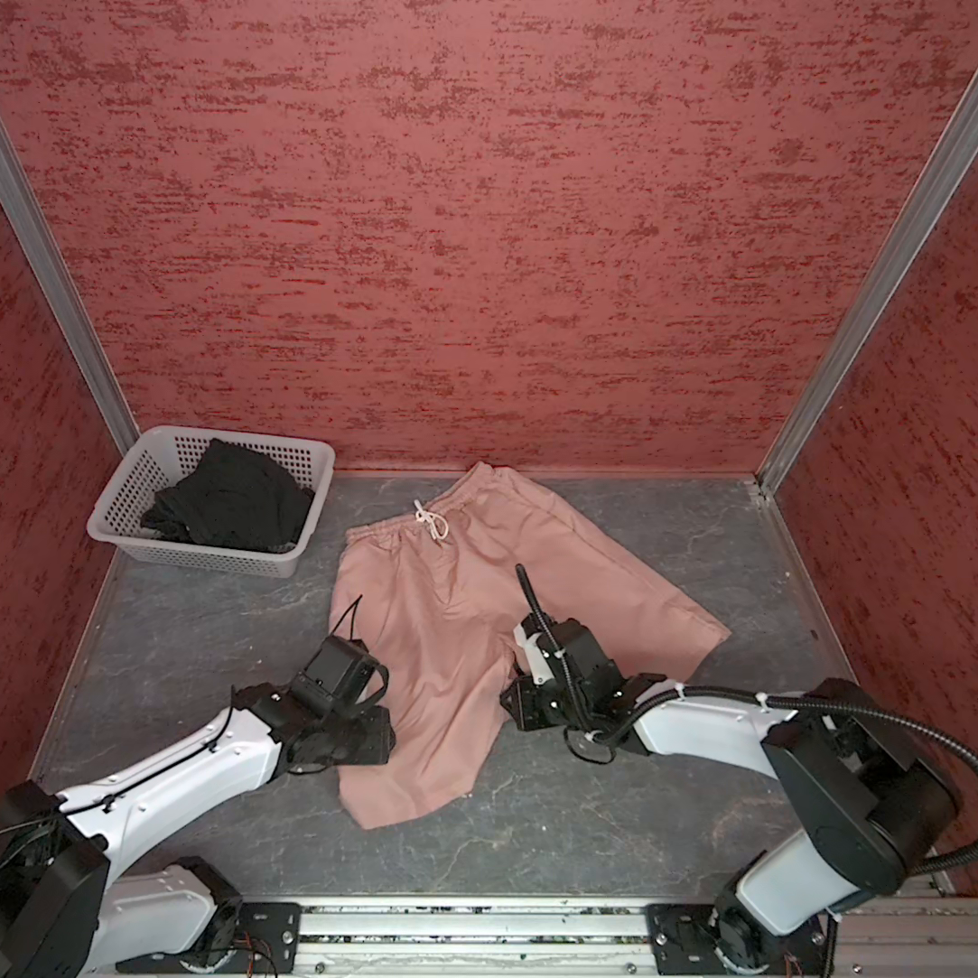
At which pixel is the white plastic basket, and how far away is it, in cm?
(121, 512), 108.1 cm
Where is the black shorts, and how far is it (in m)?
(215, 502), 1.080 m
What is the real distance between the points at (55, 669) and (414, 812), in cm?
58.7
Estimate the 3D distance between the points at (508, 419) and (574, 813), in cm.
65.3
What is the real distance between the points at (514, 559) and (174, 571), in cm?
56.5
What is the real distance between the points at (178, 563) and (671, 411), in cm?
88.4
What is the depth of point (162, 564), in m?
1.088
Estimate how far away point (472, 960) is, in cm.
74.4
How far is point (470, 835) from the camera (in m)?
0.833
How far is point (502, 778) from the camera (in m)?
0.877
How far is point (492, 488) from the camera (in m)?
1.191
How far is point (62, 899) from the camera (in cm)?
40.8
